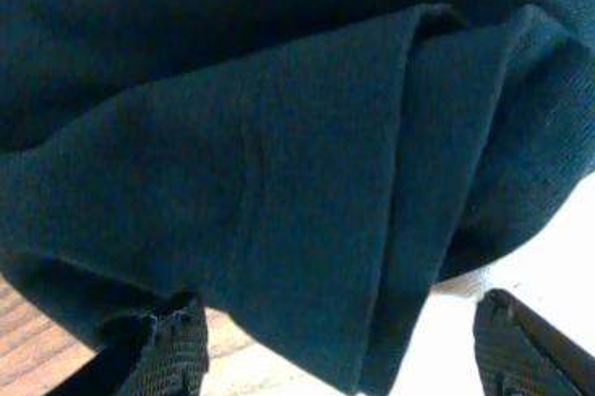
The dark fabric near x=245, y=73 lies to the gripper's left.
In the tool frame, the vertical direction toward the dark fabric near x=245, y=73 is up.
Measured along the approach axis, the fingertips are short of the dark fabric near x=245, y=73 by 1.0 centimeters.
